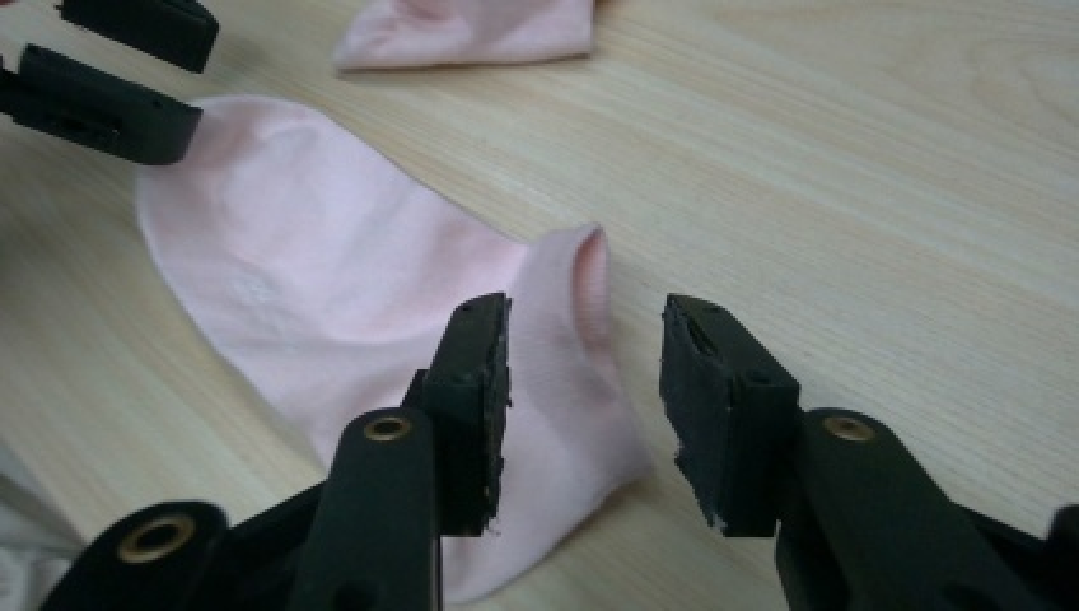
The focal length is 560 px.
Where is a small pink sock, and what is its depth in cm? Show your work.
Pixel: (405, 31)
Endpoints: (343, 36), (592, 25)
Size in pixels = sqrt((592 - 343)**2 + (36 - 25)**2) = 249 px
Actual size ~ 8.9 cm
Distance from the camera = focal length * actual size / size in pixels = 560 * 8.9 / 249 = 20.0 cm
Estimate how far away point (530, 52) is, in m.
0.186
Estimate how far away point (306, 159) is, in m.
0.186
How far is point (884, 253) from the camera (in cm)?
14.4
